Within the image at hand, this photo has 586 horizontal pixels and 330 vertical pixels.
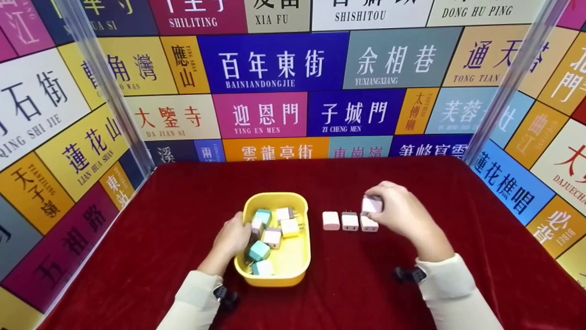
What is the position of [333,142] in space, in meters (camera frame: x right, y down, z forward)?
(0.168, -0.096, 0.867)

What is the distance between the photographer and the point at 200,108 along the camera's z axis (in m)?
0.787

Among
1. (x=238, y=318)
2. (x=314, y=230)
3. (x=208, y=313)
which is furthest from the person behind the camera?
(x=314, y=230)

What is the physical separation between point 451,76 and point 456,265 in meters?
0.593

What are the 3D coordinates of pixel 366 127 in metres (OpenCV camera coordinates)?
(0.274, -0.143, 0.829)

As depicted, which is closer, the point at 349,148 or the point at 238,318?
the point at 238,318

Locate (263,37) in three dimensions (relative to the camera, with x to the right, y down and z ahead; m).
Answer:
(-0.063, -0.352, 0.647)

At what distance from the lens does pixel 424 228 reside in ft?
1.333

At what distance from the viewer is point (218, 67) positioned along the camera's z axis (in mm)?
701

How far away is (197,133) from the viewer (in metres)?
0.842

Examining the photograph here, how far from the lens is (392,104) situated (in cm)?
77.7

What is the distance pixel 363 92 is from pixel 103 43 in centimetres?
75.3

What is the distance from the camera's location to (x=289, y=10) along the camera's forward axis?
0.604 metres

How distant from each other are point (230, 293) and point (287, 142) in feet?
1.716

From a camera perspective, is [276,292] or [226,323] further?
[276,292]

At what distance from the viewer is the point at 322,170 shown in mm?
817

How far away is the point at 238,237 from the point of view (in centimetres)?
51.6

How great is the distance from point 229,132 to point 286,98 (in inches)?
9.21

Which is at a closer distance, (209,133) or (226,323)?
(226,323)

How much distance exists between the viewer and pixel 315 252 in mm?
587

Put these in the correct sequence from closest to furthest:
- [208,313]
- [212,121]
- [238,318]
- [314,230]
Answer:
1. [208,313]
2. [238,318]
3. [314,230]
4. [212,121]

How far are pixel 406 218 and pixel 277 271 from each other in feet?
0.959

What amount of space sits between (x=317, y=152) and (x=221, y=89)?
1.280ft
